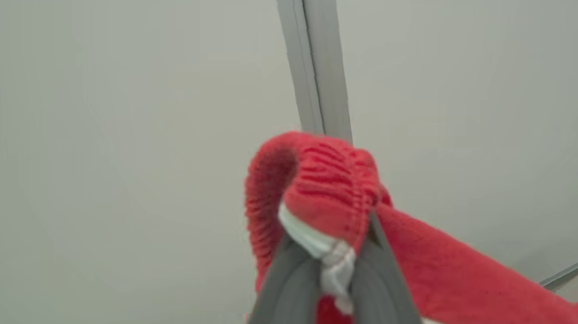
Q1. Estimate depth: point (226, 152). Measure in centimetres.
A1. 44.9 cm

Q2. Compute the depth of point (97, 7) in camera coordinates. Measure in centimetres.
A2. 36.0 cm

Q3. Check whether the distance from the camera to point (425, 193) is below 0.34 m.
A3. No

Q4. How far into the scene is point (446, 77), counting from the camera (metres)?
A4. 0.507 m

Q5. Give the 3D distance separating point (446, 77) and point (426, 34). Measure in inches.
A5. 2.9 in

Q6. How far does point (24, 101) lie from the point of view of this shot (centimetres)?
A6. 36.8 cm

